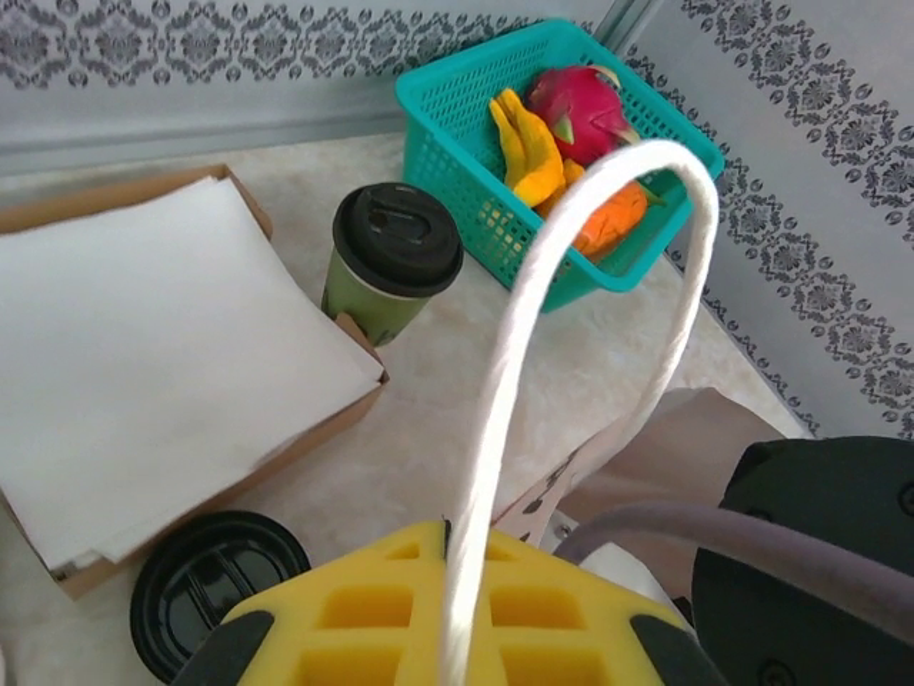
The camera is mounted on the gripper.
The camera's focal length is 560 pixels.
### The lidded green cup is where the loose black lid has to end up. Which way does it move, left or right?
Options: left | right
right

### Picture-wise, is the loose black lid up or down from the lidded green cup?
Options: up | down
down

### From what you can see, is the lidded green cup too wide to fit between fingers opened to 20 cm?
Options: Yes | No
No

